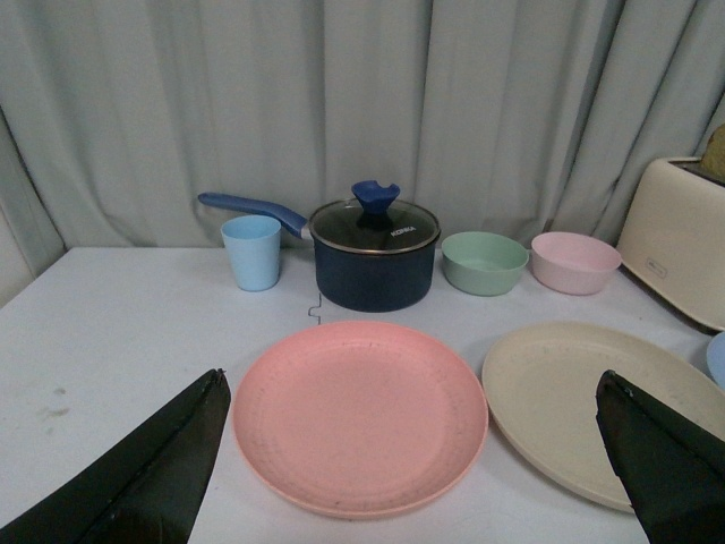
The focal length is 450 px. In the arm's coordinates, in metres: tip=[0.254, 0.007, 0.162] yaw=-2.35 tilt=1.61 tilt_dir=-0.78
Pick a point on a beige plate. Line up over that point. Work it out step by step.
Beige plate: at (566, 402)
Going straight down, the gripper lands: below the image
Gap right in the image ≈ 0.201 m
Gap up in the image ≈ 0.250 m
Image right, in the arm's axes = (cos(yaw), sin(yaw)) = (cos(-2.35), sin(-2.35)) = (-0.703, -0.711)
Image up, in the arm's axes = (-sin(yaw), cos(yaw)) = (0.711, -0.703)
Move = gap right × image right + gap up × image up = 0.201 × (-0.703, -0.711) + 0.250 × (0.711, -0.703) = (0.036, -0.319) m
Target = tip + move = (0.254, 0.007) + (0.036, -0.319) = (0.290, -0.312) m
Length of the move = √(0.036² + (-0.319)²) = 0.321 m
Lined up before the move (within 0.02 m)? 0.321 ≥ 0.02, so no
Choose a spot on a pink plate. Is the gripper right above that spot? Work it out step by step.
Pink plate: at (361, 413)
Going straight down, the gripper lands: below the image
Gap right in the image ≈ 0.002 m
Gap up in the image ≈ 0.243 m
Image right, in the arm's axes = (cos(yaw), sin(yaw)) = (cos(-2.35), sin(-2.35)) = (-0.703, -0.711)
Image up, in the arm's axes = (-sin(yaw), cos(yaw)) = (0.711, -0.703)
Move = gap right × image right + gap up × image up = 0.002 × (-0.703, -0.711) + 0.243 × (0.711, -0.703) = (0.171, -0.172) m
Target = tip + move = (0.254, 0.007) + (0.171, -0.172) = (0.425, -0.165) m
Length of the move = √(0.171² + (-0.172)²) = 0.243 m
Lined up (within 0.02 m)? 0.243 ≥ 0.02, so no
